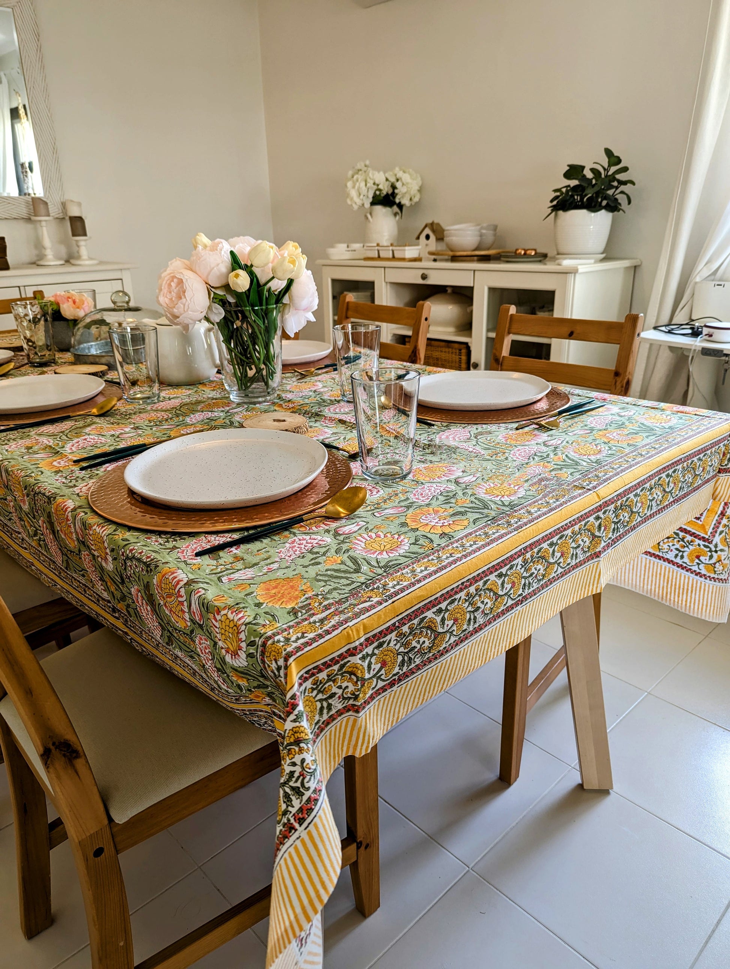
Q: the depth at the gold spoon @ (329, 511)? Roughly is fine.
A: 1.0 metres
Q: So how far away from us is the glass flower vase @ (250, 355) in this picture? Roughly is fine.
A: 1.4 metres
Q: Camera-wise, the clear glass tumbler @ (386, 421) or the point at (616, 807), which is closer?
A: the clear glass tumbler @ (386, 421)
